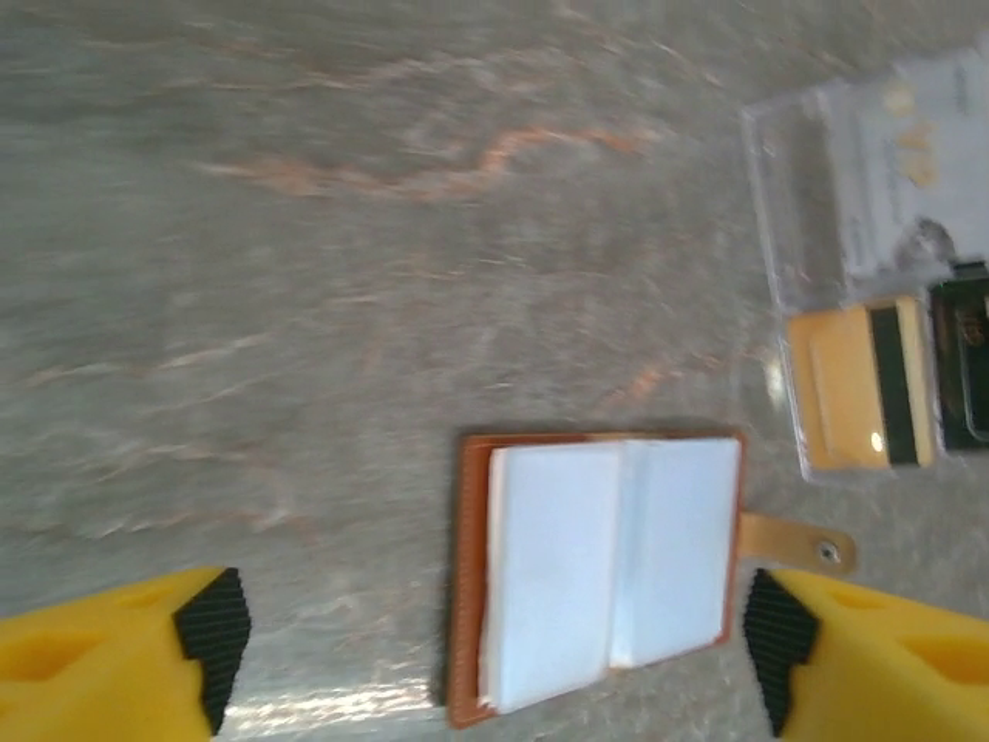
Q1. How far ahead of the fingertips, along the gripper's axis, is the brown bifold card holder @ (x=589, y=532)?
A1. 11.9cm.

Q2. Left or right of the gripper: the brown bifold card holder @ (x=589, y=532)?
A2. Right.

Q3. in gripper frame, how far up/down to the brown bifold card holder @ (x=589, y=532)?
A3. Down 8.9cm.

